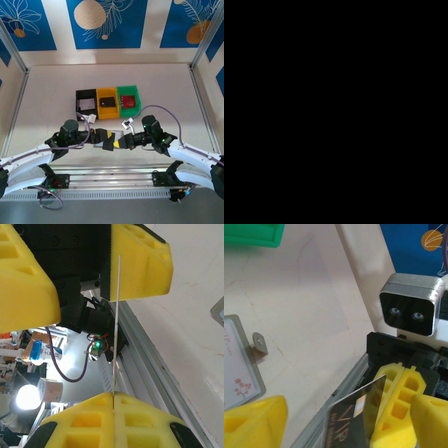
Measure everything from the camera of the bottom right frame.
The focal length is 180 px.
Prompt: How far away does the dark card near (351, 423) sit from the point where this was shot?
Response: Approx. 10.0 centimetres

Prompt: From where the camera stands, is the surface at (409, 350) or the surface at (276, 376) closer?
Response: The surface at (409, 350)

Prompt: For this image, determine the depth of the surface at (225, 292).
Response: Approx. 22.8 centimetres

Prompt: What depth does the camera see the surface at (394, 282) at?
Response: Approx. 13.6 centimetres

